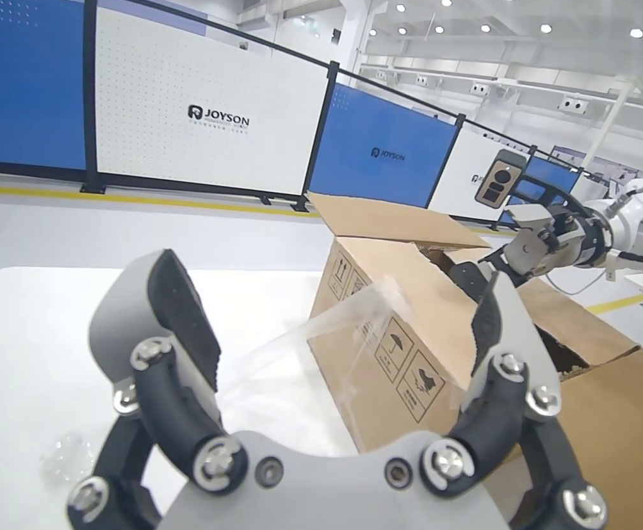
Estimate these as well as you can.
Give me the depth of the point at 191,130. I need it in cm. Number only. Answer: 206.2
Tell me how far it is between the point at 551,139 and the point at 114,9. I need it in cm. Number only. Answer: 715.7
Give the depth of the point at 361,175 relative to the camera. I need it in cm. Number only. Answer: 281.6
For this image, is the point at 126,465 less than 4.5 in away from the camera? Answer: Yes
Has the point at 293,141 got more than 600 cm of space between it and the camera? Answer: No
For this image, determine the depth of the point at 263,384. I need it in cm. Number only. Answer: 35.5
